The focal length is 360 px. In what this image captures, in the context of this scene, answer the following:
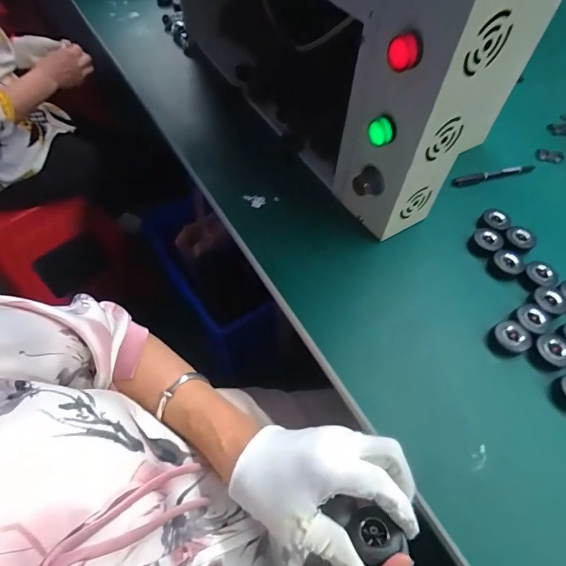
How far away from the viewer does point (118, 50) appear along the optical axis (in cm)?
76.7

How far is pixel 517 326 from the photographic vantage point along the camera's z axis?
39.8 cm

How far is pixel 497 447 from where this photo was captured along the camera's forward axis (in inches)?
18.19

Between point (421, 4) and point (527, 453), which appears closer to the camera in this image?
point (421, 4)

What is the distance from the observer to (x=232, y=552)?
11.79 inches

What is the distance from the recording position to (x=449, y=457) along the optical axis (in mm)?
487

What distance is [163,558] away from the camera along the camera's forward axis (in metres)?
0.25

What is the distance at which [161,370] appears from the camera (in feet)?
1.19

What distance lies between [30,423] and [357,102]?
42.1cm

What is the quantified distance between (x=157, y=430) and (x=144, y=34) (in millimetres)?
801

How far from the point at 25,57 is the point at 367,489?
3.200 ft

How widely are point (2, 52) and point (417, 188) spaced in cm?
75.7

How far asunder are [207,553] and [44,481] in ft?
0.49

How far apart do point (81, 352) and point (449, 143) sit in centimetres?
42.8

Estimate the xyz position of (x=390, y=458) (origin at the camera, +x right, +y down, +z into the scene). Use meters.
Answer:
(0.082, 0.134, 0.277)

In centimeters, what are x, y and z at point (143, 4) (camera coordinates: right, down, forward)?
(-32.3, -64.6, 83.9)

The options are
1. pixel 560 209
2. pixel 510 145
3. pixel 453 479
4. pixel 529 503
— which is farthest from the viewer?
pixel 510 145

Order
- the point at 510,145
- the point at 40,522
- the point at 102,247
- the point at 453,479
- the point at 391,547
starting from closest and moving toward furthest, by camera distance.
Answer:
the point at 40,522
the point at 391,547
the point at 453,479
the point at 510,145
the point at 102,247

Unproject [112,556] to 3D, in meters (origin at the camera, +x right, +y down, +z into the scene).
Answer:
(-0.101, 0.163, 0.215)

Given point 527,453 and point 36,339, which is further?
point 527,453

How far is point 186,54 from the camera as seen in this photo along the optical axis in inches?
28.77

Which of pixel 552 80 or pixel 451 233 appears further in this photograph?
pixel 552 80

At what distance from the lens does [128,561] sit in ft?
0.73
